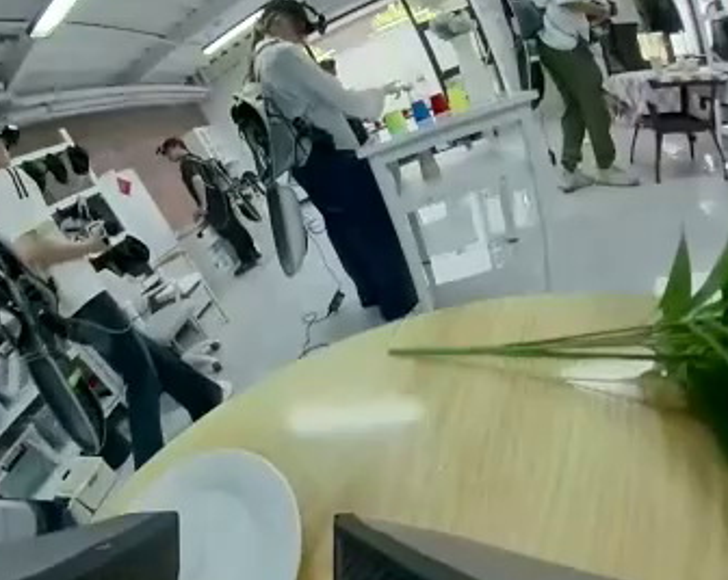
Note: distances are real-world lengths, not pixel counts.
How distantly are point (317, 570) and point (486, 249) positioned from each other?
1.98m

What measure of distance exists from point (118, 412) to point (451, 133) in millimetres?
2326

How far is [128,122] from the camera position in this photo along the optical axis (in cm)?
325.8

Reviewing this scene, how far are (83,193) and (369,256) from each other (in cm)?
210.7

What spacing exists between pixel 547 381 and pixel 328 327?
1.64 m

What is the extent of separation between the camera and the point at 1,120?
1.51 metres

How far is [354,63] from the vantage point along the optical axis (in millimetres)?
4611

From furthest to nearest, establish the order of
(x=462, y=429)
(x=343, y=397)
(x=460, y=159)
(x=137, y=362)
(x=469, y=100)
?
(x=460, y=159) > (x=469, y=100) > (x=137, y=362) > (x=343, y=397) > (x=462, y=429)

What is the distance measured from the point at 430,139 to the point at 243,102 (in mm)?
728

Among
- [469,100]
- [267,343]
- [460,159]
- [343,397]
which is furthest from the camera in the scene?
[267,343]

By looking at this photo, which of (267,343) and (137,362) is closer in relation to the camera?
(137,362)

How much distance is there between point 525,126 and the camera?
40.37 inches

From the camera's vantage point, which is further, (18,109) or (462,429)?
(18,109)

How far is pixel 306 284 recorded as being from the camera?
8.036ft

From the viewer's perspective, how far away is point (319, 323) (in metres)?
1.86

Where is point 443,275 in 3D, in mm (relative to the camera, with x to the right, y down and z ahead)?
(428, -80, 1850)

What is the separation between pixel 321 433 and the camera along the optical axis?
198 millimetres

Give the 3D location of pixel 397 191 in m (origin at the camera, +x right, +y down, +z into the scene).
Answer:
(0.124, -0.344, 1.186)

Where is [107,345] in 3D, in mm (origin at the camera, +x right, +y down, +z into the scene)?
(-883, 166, 889)

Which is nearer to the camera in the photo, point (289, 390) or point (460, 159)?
point (289, 390)

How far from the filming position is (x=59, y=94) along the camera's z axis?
6.420 ft

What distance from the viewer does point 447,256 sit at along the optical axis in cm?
203.9

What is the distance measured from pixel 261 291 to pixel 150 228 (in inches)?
44.13
